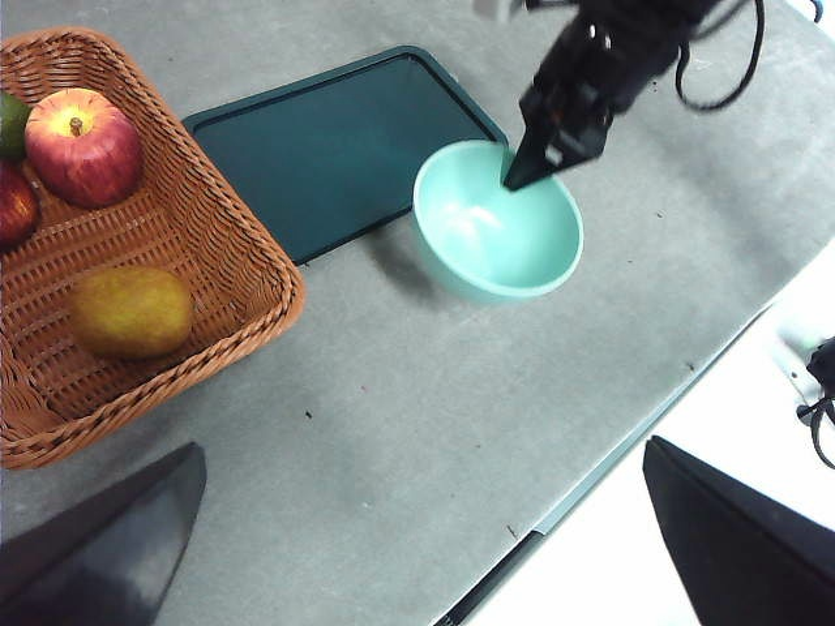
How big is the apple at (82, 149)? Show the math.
Real span ≈ 7.0 cm
Edges: (46, 186), (120, 112)
Span in the image = √((120 − 46)² + (186 − 112)²) = 105 px
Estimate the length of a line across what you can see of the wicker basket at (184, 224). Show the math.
Real span ≈ 18.3 cm
Edges: (21, 247), (278, 247)
Span in the image = 278 − 21 = 257 px
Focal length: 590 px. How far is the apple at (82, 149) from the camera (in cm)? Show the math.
Depth = focal length × real span ÷ span in the image = 590 × 7.0 ÷ 105 = 39.3 cm
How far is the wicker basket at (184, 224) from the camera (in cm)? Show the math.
Depth = focal length × real span ÷ span in the image = 590 × 18.3 ÷ 257 = 42.0 cm
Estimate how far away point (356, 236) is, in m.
0.481
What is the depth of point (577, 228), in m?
0.438
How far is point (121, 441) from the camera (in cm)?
37.0
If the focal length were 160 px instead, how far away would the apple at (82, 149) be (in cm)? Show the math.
Depth = focal length × real span ÷ span in the image = 160 × 7.0 ÷ 105 = 10.7 cm
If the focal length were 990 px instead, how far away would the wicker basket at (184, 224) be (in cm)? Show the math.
Depth = focal length × real span ÷ span in the image = 990 × 18.3 ÷ 257 = 70.5 cm
